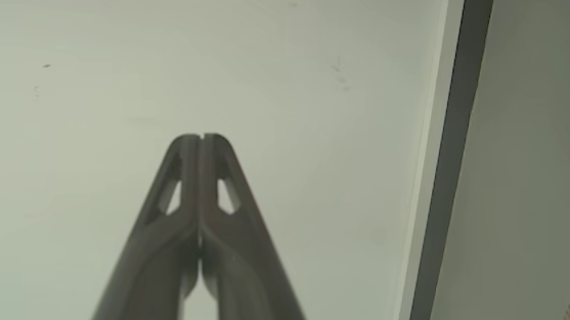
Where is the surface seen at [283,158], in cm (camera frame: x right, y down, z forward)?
(-0.4, -0.3, 71.9)

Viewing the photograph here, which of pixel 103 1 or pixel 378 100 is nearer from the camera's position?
pixel 103 1

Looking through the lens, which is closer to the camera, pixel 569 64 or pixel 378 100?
pixel 569 64

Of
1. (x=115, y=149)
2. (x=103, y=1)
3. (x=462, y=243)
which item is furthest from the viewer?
(x=462, y=243)

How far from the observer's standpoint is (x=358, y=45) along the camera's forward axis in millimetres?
667

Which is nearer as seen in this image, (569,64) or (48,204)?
(569,64)

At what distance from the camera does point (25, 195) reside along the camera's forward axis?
2.149 ft

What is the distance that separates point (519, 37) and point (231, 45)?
1.191 feet

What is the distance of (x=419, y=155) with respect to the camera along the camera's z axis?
0.765 metres

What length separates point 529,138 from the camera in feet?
2.144

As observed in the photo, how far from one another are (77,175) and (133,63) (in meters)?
0.182

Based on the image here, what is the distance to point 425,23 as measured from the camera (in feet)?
2.209

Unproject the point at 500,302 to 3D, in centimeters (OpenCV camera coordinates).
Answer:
(29.8, 19.8, 73.4)

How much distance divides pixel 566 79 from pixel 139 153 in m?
0.531

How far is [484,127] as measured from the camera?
733 millimetres

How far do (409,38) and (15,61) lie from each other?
516mm

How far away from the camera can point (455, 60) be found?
70.5 centimetres

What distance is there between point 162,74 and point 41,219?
0.282 m

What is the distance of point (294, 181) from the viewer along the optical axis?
0.740 metres

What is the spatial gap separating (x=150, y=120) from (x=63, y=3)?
0.605 ft

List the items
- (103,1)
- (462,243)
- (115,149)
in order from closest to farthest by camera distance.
(103,1)
(115,149)
(462,243)

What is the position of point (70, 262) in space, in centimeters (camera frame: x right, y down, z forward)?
(-32.7, 15.6, 71.8)

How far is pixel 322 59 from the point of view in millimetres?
665
